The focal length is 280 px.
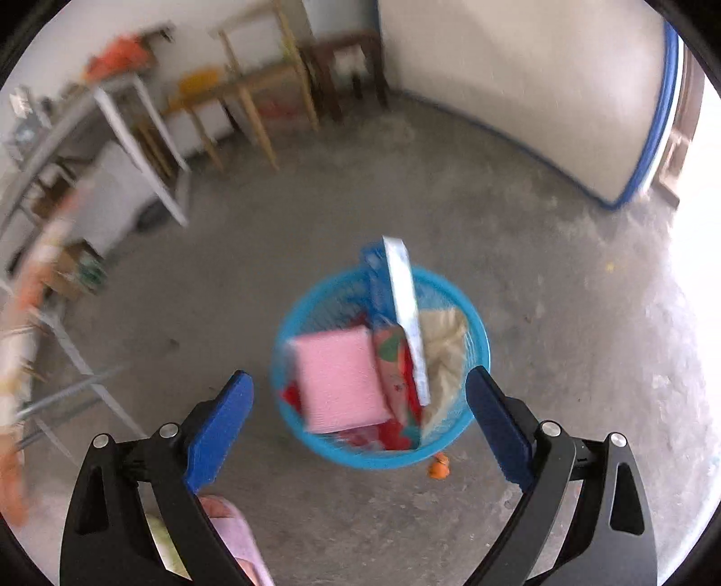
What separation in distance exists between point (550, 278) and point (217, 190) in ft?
3.925

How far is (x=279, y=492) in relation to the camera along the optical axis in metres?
0.391

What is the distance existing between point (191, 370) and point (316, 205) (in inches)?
22.32

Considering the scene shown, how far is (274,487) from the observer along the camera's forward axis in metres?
0.396

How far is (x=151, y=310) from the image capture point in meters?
0.703

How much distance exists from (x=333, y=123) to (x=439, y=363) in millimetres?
1229

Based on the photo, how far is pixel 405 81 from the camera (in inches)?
43.25

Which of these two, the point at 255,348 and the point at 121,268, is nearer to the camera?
the point at 255,348

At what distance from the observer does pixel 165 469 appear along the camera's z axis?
0.043m

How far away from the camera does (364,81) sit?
1.271 metres

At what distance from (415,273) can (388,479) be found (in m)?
0.333

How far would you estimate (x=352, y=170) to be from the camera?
0.844 m

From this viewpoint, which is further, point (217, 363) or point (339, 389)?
point (217, 363)

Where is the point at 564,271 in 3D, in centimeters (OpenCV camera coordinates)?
(48.7, -6.2, 51.2)

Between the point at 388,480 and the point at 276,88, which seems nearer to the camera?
the point at 388,480

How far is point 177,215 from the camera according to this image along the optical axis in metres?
0.903

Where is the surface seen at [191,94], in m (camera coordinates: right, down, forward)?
(-1.082, -1.325, 1.181)
